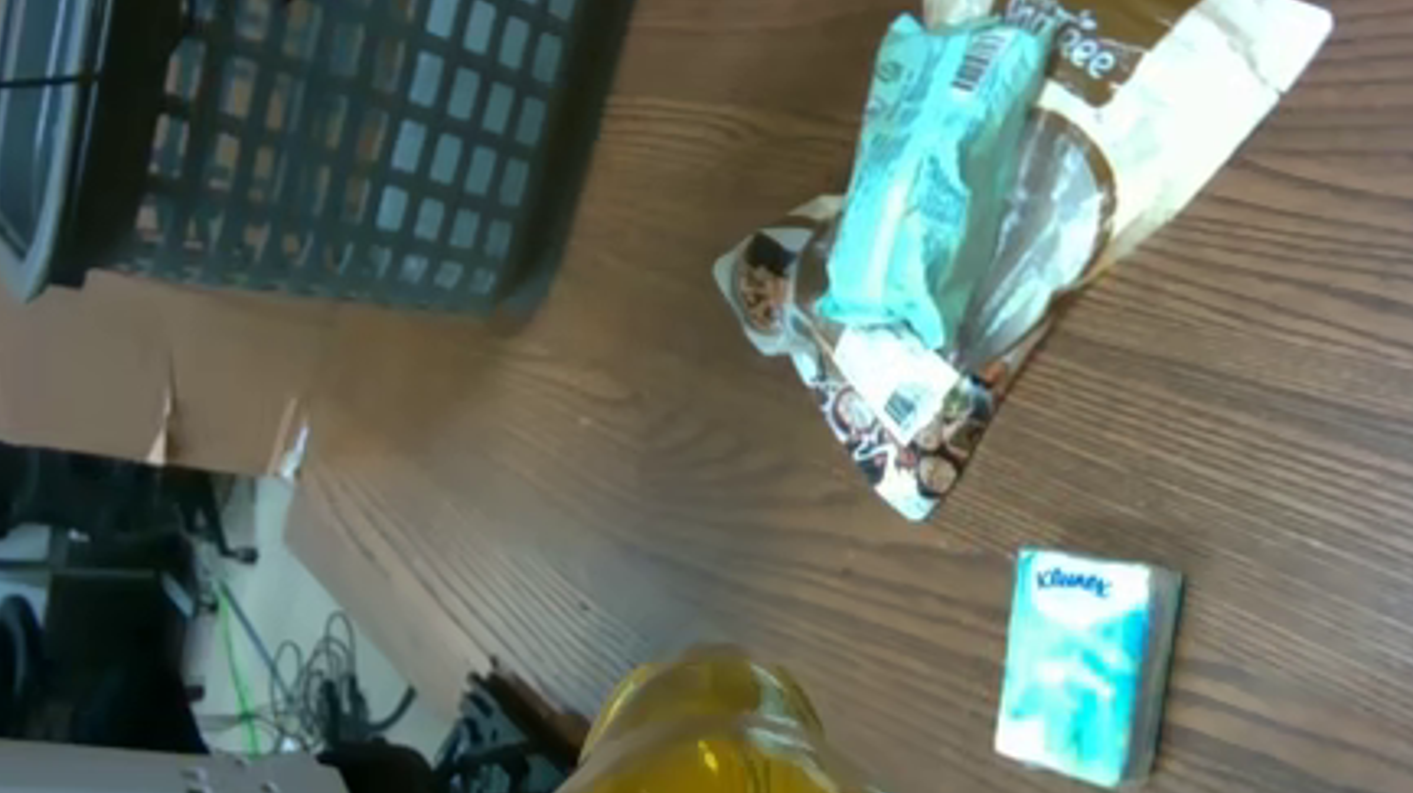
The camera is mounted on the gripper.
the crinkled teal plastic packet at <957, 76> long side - 11cm.
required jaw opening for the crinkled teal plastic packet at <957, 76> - 6cm.
